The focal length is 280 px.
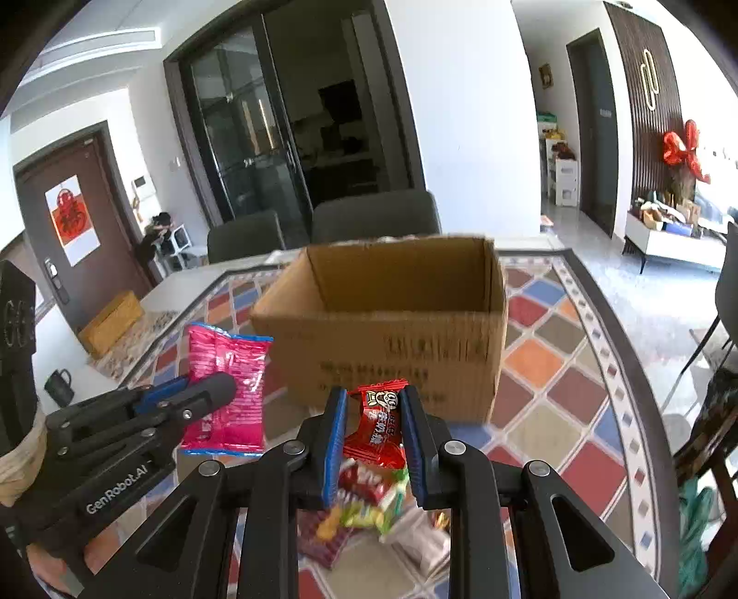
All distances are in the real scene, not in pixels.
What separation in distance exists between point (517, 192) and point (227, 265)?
134.3 cm

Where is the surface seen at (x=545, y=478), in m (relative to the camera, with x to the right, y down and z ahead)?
(0.047, 0.044, 0.058)

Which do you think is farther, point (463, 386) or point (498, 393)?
point (498, 393)

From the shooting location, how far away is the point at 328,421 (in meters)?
0.088

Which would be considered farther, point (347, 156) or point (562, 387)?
point (347, 156)

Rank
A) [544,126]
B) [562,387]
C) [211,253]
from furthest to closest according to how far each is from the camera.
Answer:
[544,126] → [211,253] → [562,387]

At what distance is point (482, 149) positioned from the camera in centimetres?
111.2

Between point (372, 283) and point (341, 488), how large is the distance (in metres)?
0.246

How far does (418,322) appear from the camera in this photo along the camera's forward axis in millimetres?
198

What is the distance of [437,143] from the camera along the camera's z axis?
1.148 metres

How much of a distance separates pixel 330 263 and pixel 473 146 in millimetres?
1182

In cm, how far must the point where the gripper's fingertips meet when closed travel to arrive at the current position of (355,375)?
13.2

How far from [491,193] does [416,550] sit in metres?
1.449

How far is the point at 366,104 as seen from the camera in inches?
51.00

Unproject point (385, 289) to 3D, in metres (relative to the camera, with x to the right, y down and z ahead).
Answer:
(0.016, -0.036, 0.364)

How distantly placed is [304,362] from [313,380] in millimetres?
29

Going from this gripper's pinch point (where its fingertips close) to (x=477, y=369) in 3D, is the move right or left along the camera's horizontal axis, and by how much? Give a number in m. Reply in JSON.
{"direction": "right", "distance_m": 0.082}

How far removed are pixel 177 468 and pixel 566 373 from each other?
527 mm

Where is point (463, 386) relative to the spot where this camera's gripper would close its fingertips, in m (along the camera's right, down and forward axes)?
(0.077, 0.023, 0.102)

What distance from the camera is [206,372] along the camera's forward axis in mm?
137

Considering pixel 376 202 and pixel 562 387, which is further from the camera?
pixel 376 202

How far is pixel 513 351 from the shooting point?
343mm

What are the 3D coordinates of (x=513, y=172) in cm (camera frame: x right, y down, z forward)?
(68.7, -70.9, 113.5)

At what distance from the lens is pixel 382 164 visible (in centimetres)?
152.4

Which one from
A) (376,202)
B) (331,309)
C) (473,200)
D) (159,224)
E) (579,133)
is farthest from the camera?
(579,133)

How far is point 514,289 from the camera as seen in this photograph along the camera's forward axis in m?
0.450

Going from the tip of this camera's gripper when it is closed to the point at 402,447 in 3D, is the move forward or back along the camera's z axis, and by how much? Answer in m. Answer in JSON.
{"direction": "back", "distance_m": 0.026}
